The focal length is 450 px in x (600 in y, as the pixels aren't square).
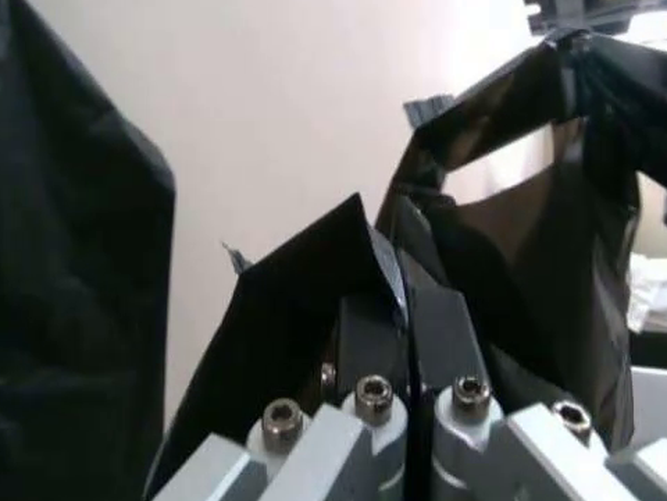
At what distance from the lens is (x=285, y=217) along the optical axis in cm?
72.2

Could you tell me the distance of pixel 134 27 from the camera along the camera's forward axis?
1.585 feet

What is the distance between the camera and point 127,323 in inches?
16.59

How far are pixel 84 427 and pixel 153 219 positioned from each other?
5.90 inches

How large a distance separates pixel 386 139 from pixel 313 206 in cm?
35.1

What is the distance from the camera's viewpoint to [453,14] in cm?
153.8

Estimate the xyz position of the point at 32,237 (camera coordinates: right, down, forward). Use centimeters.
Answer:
(-22.7, -0.7, 35.0)

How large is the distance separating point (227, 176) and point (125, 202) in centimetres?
20.1

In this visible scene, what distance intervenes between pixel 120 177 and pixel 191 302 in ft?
0.569

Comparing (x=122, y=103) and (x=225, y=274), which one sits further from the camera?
(x=225, y=274)

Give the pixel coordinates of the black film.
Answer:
(523, 259)

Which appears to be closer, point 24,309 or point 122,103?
point 24,309

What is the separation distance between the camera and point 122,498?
1.388ft

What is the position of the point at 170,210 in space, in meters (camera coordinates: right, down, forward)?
(-0.159, -0.029, 0.450)

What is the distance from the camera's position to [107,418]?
1.335ft

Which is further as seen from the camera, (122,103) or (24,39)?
(122,103)

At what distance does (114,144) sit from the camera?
1.341ft

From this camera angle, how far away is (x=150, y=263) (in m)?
0.437
